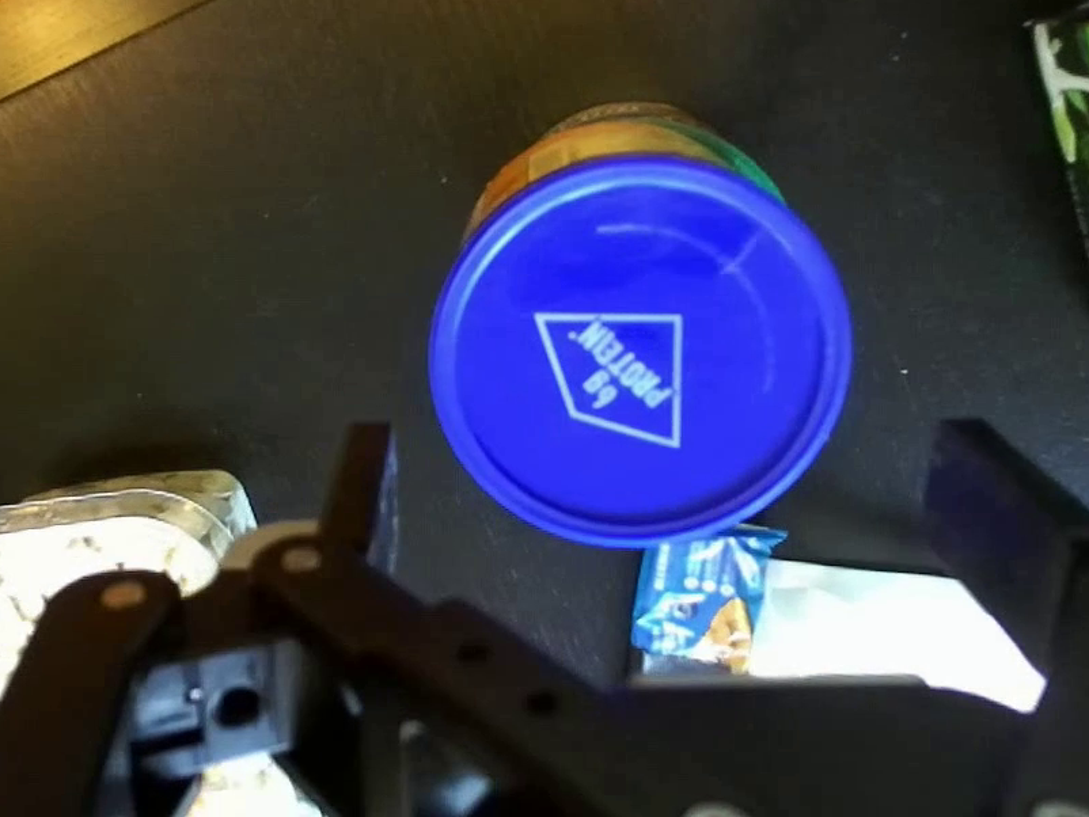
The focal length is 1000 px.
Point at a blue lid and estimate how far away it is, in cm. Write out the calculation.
Position in the image: (640, 323)
Endpoints: (431, 386), (847, 313)
Size in pixels = √((847 - 431)² + (386 - 313)²) = 422 px
Physical size ≈ 8.7 cm
Depth = focal length · physical size / size in pixels = 1000 · 8.7 / 422 = 20.6 cm
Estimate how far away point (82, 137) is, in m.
0.338
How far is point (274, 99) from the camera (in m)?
0.328
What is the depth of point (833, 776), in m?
0.084
